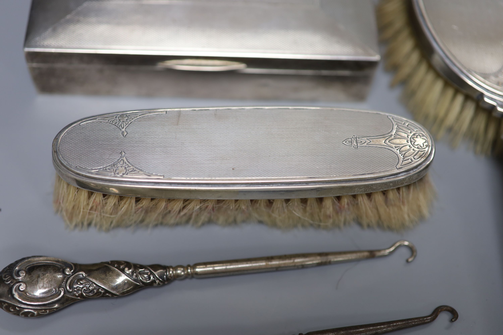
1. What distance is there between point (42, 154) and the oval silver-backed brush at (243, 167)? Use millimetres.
109mm
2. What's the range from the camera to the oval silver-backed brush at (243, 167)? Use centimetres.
27.8cm
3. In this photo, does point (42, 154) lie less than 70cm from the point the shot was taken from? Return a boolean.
true
